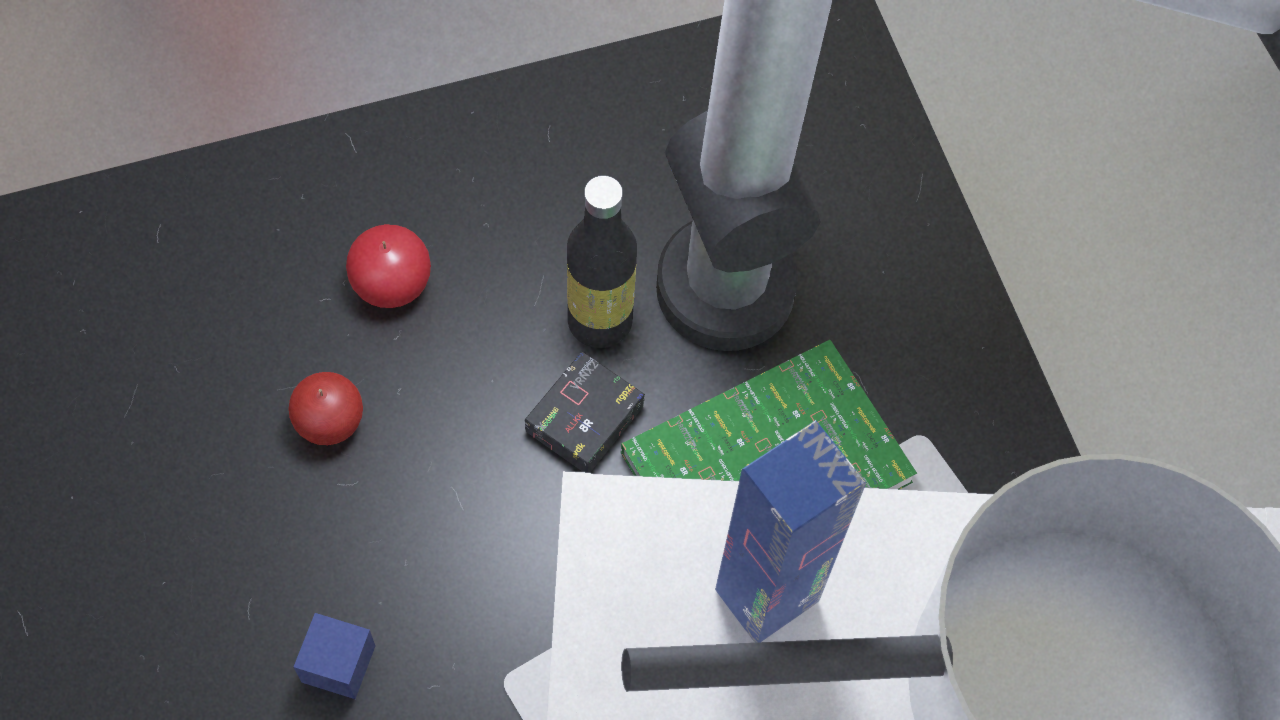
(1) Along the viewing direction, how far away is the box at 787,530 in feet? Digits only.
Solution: 2.9
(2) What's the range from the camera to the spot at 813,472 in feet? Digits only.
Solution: 3.0
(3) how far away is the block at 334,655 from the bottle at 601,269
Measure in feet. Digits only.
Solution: 1.3
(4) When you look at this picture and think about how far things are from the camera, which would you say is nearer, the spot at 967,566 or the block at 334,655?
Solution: spot at 967,566
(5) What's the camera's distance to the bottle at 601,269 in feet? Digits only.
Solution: 5.1
